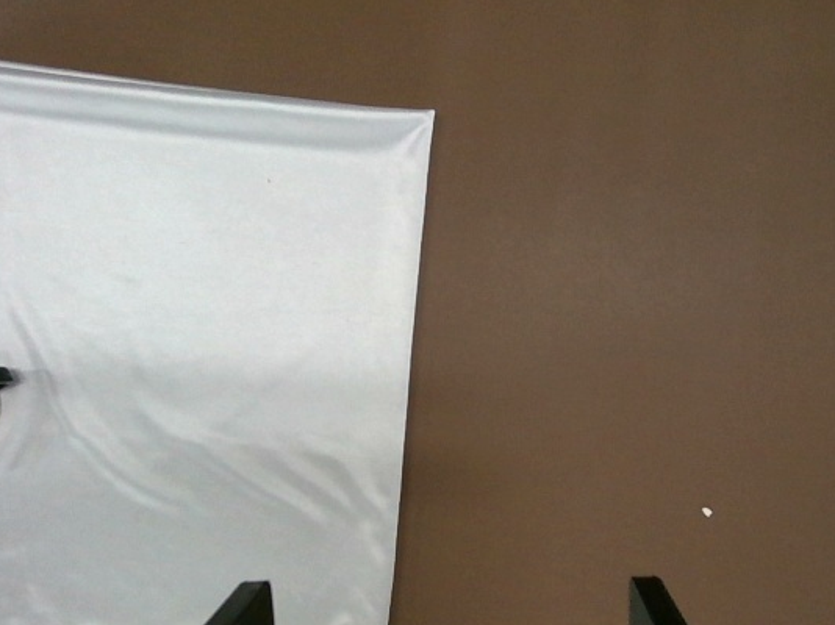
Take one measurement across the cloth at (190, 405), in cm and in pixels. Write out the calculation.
Actual size ≈ 38.0 cm
Edge pixels: (6, 389), (403, 424)
Size in the image = √((403 − 6)² + (424 − 389)²) = 399 px
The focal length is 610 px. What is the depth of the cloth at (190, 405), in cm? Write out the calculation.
Distance = focal length × actual size ÷ size in the image = 610 × 38.0 ÷ 399 = 58.1 cm
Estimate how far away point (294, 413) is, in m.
0.581
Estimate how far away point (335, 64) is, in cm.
55.6
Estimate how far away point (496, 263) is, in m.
0.575
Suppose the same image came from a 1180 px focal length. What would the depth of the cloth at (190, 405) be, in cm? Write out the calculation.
Distance = focal length × actual size ÷ size in the image = 1180 × 38.0 ÷ 399 = 112.4 cm
